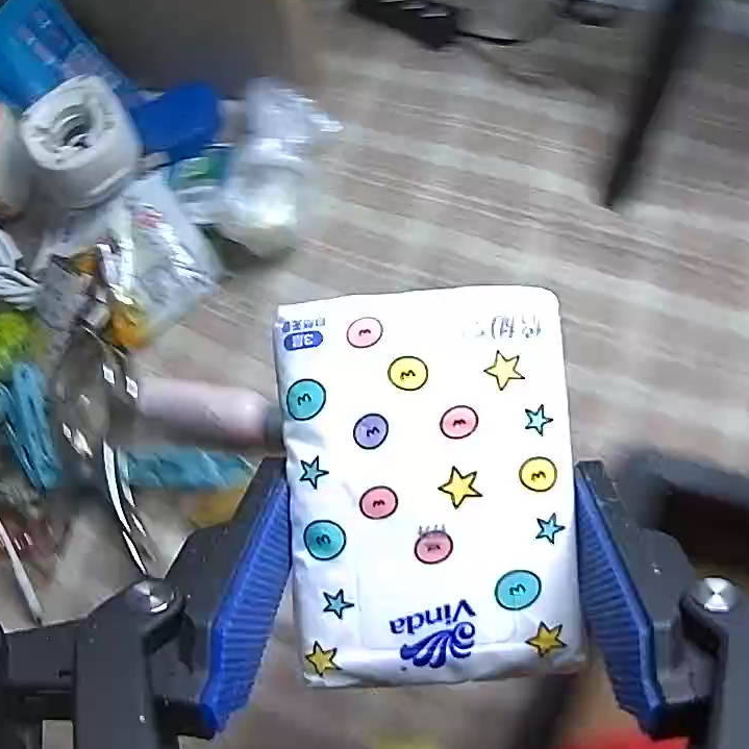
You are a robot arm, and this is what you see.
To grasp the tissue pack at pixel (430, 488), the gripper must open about 5 cm.
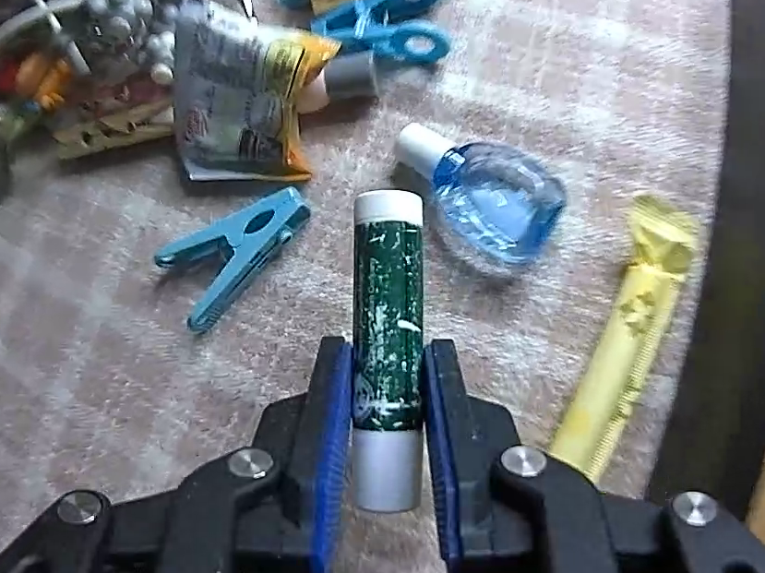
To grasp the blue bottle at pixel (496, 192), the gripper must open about 4 cm.
